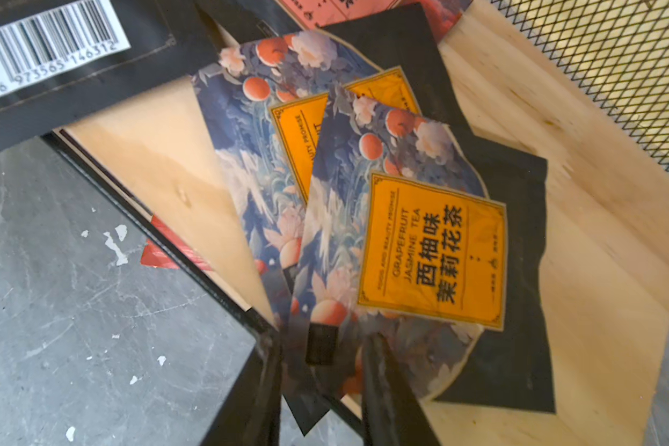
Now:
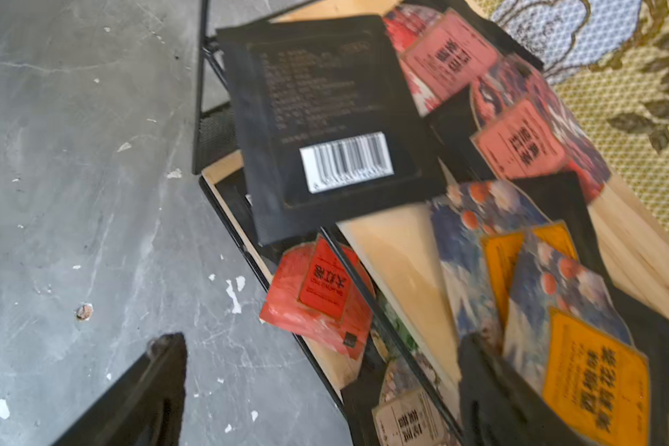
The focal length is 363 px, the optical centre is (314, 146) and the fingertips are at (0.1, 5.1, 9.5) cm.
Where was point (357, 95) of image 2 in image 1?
out of view
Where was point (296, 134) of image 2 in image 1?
out of view
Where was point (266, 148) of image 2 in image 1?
out of view
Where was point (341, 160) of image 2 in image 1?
[39, 43]
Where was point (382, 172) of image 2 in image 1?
[110, 49]
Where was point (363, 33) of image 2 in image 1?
out of view
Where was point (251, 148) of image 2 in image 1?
out of view
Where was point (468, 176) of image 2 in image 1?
[260, 34]
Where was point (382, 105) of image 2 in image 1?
out of view
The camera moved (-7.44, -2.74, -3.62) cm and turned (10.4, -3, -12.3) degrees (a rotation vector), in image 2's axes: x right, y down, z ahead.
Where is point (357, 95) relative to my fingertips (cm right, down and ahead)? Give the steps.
Match in image 1: out of view, so can't triangulate
Estimated depth ≈ 15.7 cm
Right of the camera = (x - centre x) × depth / focal length = (357 - 314) × 15.7 / 363 = 1.9 cm
Down from the camera = (y - centre y) × depth / focal length = (95 - 146) × 15.7 / 363 = -2.2 cm
Offset = (right, down, depth) - fingertips = (1.9, -2.2, 15.7) - (0.1, 5.1, 9.5) = (1.8, -7.3, 6.2) cm
Between the fingers? no
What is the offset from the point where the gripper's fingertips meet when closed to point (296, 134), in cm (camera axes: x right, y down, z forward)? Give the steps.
Match in image 1: out of view, so can't triangulate
Estimated depth ≈ 14.2 cm
Right of the camera = (x - centre x) × depth / focal length = (296 - 314) × 14.2 / 363 = -0.7 cm
Down from the camera = (y - centre y) × depth / focal length = (134 - 146) × 14.2 / 363 = -0.5 cm
Offset = (right, down, depth) - fingertips = (-0.7, -0.5, 14.2) - (0.1, 5.1, 9.5) = (-0.8, -5.6, 4.7) cm
Between the fingers? no
